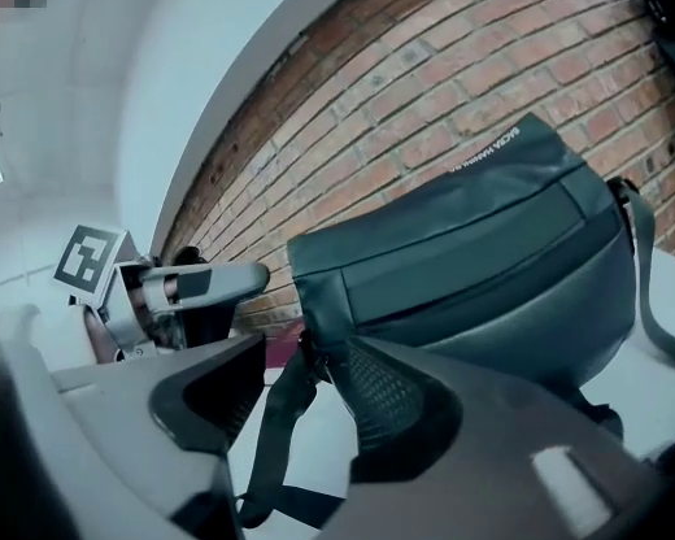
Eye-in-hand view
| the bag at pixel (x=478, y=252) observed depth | 13 cm. |
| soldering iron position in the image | Not in frame. |
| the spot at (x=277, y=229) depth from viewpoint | 55 cm. |
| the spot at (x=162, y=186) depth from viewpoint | 56 cm. |
